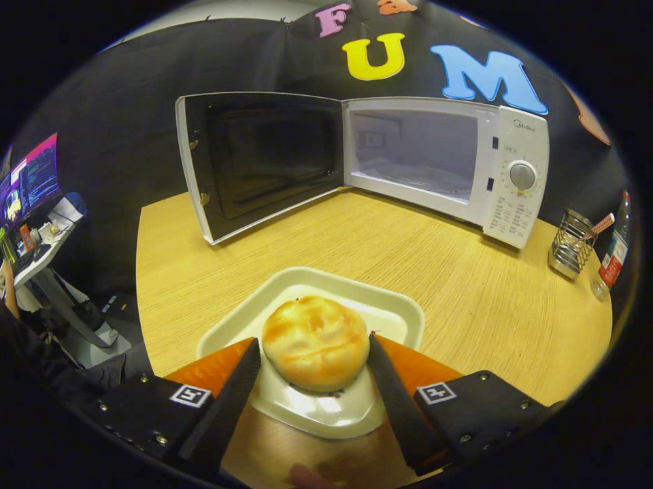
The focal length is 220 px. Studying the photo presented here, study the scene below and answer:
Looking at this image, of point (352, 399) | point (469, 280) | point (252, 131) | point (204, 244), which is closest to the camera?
point (352, 399)

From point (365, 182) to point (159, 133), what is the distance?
869 millimetres

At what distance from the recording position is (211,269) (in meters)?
0.274

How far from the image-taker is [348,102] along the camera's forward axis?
1.179 feet

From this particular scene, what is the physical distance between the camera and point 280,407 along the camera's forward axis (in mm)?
113

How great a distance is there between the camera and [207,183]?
25.4 centimetres

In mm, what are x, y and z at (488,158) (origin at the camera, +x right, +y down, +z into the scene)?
(223, -137, 222)

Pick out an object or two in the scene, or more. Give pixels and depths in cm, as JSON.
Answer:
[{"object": "bun", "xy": [315, 341], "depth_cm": 12.2}]

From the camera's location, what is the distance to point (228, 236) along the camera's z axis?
1.038 feet

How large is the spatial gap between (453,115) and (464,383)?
356 millimetres

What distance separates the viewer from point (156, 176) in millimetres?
687

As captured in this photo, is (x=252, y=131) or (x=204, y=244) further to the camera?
(x=204, y=244)

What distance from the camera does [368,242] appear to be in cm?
31.0

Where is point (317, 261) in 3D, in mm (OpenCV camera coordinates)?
(-11, 25, 275)

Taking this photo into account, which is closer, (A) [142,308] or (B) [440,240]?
(A) [142,308]

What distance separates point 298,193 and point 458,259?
297 millimetres

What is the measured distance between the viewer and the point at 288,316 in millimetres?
137

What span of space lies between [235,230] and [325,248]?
14.3 centimetres
